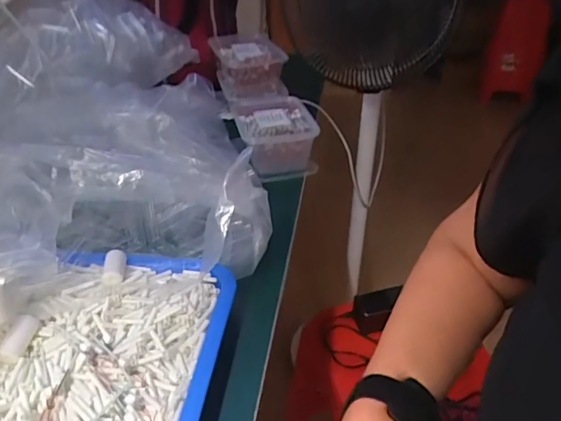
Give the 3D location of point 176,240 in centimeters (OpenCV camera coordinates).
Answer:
(-12.5, 3.6, 57.4)

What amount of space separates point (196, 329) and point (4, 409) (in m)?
0.159

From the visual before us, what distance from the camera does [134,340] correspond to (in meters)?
0.419

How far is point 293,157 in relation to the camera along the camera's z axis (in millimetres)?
725

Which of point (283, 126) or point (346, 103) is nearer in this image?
point (283, 126)

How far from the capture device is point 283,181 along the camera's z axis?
2.384 feet

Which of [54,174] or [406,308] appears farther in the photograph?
[54,174]

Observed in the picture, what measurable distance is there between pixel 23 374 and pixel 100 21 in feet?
1.737

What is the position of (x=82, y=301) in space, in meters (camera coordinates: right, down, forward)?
(-0.190, 0.088, 0.462)

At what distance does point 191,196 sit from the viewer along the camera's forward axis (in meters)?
0.527

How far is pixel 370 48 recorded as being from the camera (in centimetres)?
95.7

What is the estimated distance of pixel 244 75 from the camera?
0.855 metres

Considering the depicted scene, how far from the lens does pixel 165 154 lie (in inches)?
23.33

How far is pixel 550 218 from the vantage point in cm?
28.5

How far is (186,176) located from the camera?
0.524 metres

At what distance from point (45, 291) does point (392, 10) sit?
2.764ft

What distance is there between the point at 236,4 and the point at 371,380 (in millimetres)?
1174

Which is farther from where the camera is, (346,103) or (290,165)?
(346,103)

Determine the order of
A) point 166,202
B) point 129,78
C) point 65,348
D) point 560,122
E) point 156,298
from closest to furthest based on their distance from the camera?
point 560,122 → point 65,348 → point 156,298 → point 166,202 → point 129,78

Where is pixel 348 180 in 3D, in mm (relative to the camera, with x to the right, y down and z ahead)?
(209, -93, 1471)

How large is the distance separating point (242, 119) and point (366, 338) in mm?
402

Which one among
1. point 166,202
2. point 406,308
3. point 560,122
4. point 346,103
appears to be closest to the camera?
point 560,122
